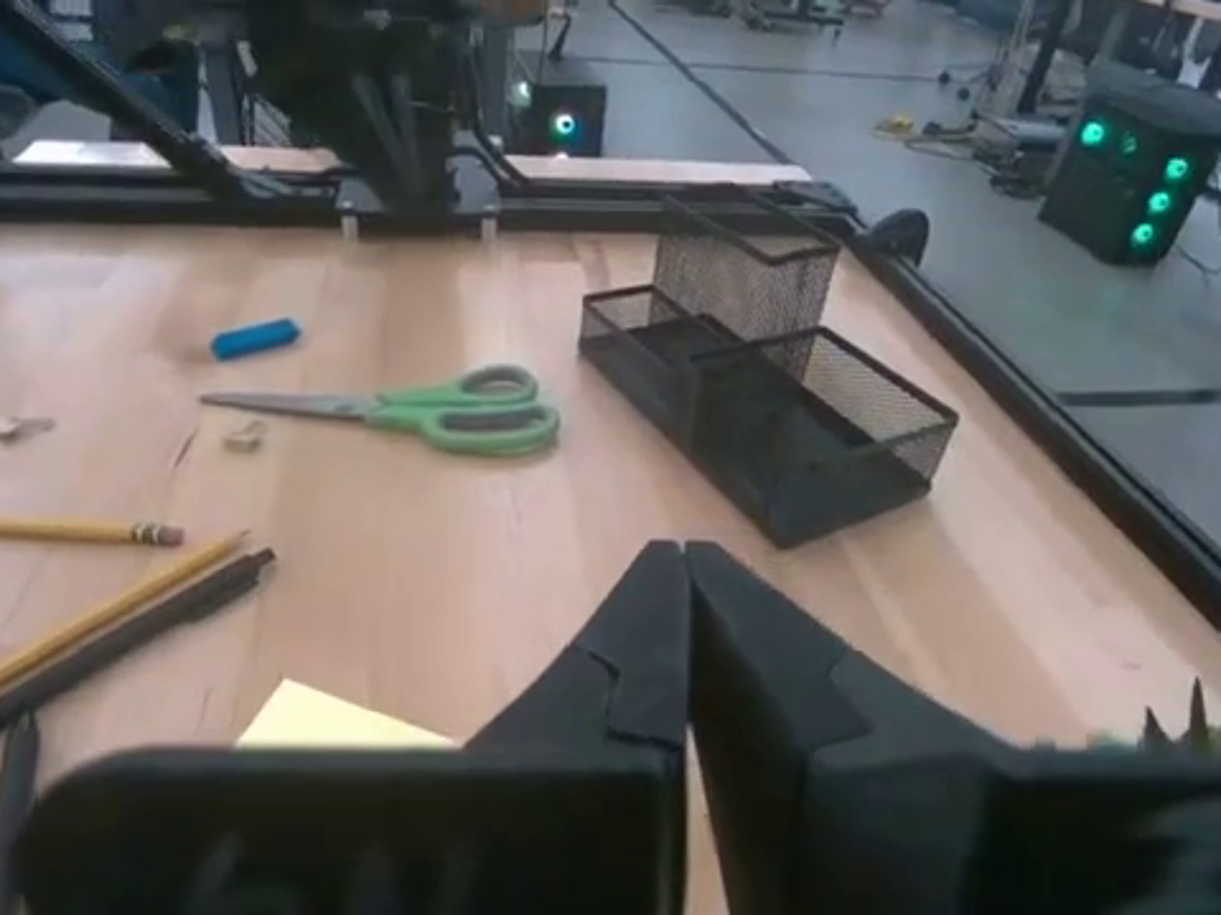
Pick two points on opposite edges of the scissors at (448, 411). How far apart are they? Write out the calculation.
True size ≈ 15.6 cm
Opposite edges: (270, 411), (555, 411)
Size in the image = 555 − 270 = 285 px
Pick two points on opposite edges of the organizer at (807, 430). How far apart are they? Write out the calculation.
True size ≈ 21.4 cm
Opposite edges: (659, 248), (911, 500)
Size in the image = √((911 − 659)² + (500 − 248)²) = 356 px
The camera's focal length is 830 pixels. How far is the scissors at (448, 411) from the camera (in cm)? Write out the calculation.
Distance from the camera = focal length × true size ÷ size in the image = 830 × 15.6 ÷ 285 = 45.4 cm
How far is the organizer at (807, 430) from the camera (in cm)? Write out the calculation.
Distance from the camera = focal length × true size ÷ size in the image = 830 × 21.4 ÷ 356 = 49.9 cm
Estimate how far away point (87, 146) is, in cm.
68.9
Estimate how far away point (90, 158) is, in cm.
66.9
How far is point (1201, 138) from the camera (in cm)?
286.1
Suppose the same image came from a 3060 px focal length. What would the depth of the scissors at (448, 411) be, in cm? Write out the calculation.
Distance from the camera = focal length × true size ÷ size in the image = 3060 × 15.6 ÷ 285 = 167.5 cm
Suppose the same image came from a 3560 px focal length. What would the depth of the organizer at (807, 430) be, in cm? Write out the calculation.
Distance from the camera = focal length × true size ÷ size in the image = 3560 × 21.4 ÷ 356 = 214.0 cm
